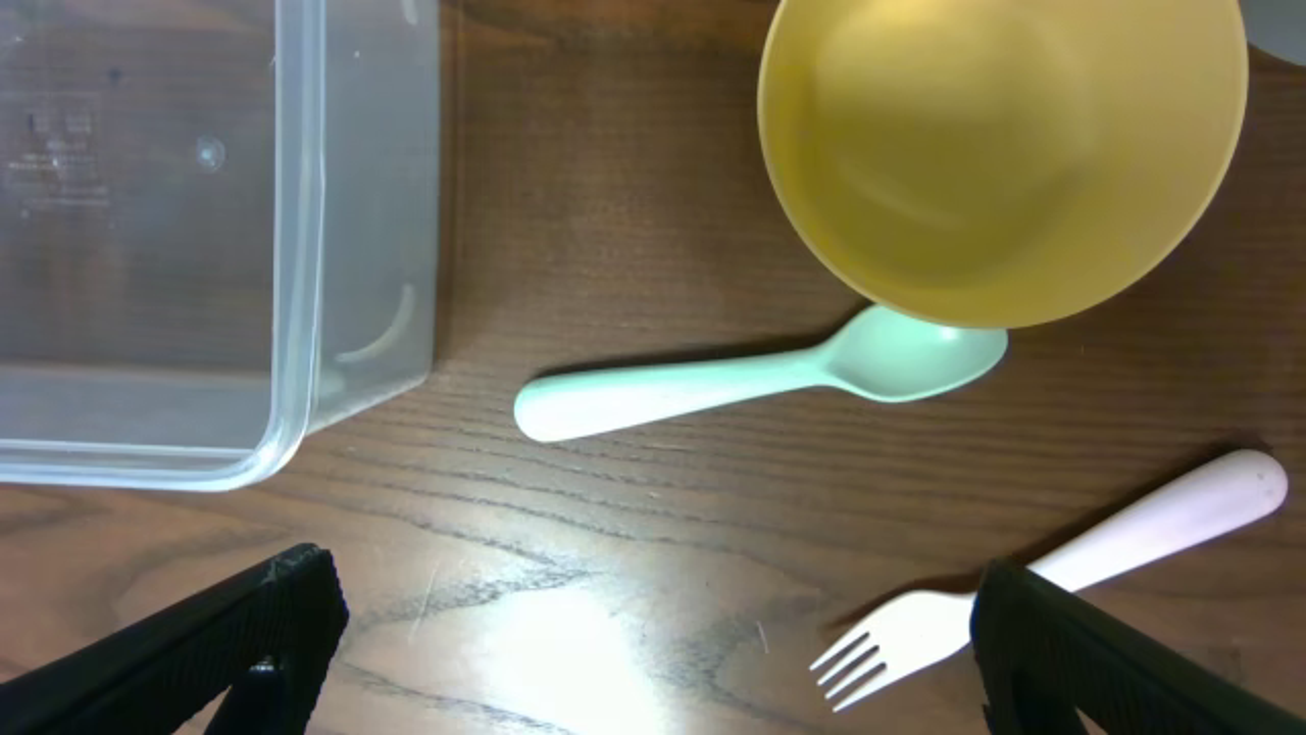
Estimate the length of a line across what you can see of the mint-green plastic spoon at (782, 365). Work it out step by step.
True size ~ 15.9 cm
Edge pixels: (519, 395), (1006, 341)
Size in the image = sqrt((1006 - 519)**2 + (395 - 341)**2) = 490 px
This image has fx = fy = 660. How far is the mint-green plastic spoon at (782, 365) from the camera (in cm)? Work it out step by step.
Depth = focal length * true size / size in the image = 660 * 15.9 / 490 = 21.4 cm
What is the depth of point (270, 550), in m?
0.25
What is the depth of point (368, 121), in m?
0.23
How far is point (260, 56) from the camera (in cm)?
23.1
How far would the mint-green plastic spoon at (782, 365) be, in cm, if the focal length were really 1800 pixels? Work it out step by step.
Depth = focal length * true size / size in the image = 1800 * 15.9 / 490 = 58.4 cm
